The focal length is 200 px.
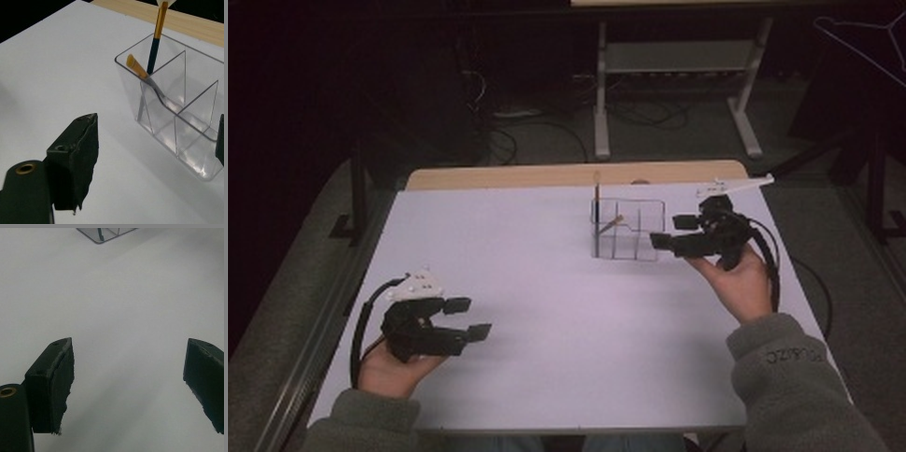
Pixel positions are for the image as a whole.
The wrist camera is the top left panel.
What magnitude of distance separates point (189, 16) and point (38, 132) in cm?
40.3

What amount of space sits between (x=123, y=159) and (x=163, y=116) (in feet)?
0.292

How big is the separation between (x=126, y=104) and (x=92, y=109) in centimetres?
5.2

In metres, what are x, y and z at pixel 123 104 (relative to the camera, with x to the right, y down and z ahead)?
(0.018, -0.012, 0.300)

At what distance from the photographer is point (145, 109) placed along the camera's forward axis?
0.710ft

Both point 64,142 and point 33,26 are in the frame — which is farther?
point 33,26

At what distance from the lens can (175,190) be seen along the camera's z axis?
20.5cm

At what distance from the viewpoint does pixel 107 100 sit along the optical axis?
0.313 m

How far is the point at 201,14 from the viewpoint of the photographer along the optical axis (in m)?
1.307

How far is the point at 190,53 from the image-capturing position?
189mm

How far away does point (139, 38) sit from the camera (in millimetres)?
396

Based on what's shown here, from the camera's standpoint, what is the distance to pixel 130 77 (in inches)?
7.57

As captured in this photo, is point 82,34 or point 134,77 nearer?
point 134,77

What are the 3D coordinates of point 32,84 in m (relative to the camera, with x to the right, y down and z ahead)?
(-0.145, -0.051, 0.393)

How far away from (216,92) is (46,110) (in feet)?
0.841

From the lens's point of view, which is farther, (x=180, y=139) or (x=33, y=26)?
(x=33, y=26)

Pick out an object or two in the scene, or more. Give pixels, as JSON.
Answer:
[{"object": "clear plastic organiser", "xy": [192, 112]}]

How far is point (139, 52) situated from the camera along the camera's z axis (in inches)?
8.60
